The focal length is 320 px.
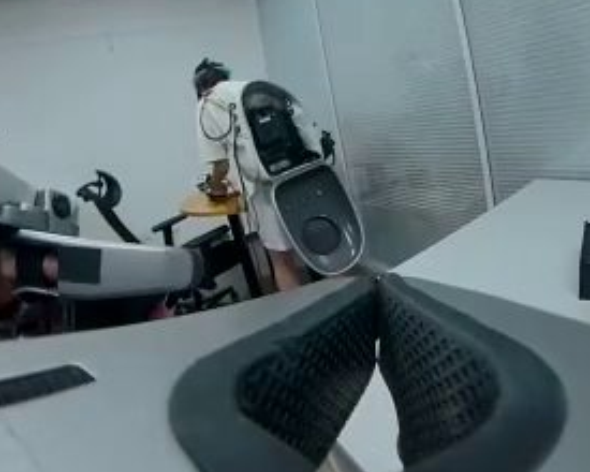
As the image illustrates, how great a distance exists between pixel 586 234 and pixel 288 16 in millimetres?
2549

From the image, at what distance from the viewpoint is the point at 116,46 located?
8.387 feet

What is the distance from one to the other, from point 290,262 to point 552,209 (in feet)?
3.757

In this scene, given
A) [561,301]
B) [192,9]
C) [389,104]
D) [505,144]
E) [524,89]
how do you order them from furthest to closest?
[192,9], [389,104], [505,144], [524,89], [561,301]

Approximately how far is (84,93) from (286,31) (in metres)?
1.868

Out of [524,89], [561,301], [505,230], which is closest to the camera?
[561,301]

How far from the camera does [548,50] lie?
735 millimetres

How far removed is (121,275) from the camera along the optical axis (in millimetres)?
185

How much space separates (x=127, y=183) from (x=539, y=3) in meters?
3.191

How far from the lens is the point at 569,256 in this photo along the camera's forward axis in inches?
21.79

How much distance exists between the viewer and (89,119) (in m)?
2.655

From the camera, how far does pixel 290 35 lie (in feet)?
7.512

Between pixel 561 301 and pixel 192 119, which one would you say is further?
pixel 192 119

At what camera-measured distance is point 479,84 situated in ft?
3.405

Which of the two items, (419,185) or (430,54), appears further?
(419,185)

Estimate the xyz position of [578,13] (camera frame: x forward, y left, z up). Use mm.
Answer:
(586, -852, 619)

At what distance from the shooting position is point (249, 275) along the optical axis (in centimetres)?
217.6

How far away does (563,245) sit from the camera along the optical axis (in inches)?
23.29

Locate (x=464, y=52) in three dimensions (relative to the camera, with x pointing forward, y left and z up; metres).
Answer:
(1.019, -0.656, 0.694)

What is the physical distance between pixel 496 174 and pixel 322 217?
0.731 meters

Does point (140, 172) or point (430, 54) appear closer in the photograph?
point (430, 54)

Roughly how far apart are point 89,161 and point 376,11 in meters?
2.664

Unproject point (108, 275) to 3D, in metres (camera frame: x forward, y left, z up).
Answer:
(0.182, 0.101, -0.026)
